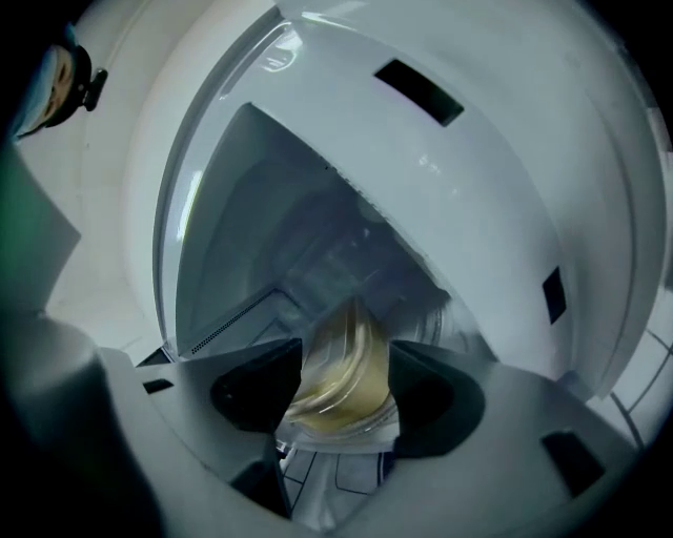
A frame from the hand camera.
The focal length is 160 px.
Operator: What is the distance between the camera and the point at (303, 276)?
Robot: That's 374 millimeters.
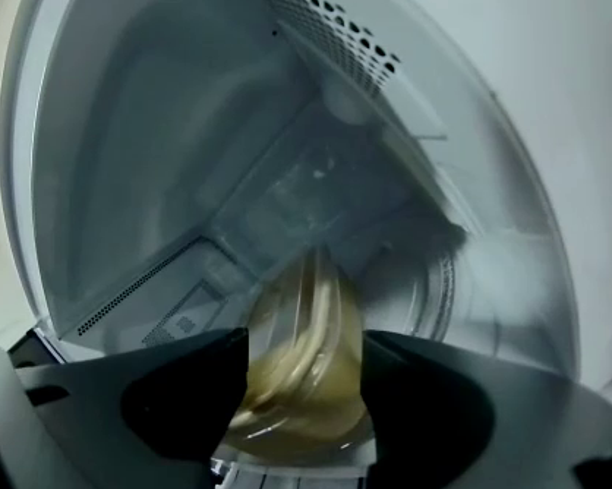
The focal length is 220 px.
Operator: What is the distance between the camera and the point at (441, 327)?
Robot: That's 100 millimeters.
